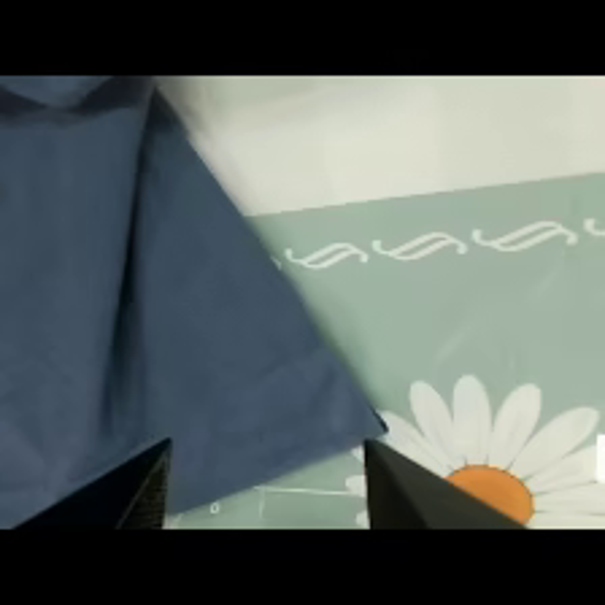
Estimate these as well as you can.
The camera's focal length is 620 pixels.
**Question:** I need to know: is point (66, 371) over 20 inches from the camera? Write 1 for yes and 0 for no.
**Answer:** 0

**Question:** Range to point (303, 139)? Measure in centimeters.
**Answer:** about 22.6 centimeters

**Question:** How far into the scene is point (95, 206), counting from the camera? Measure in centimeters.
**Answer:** about 25.8 centimeters

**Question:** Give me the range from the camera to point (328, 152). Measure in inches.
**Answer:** about 8.8 inches

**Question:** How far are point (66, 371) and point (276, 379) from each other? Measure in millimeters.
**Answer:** about 112 millimeters

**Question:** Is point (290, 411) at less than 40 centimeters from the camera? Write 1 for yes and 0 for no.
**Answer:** 1

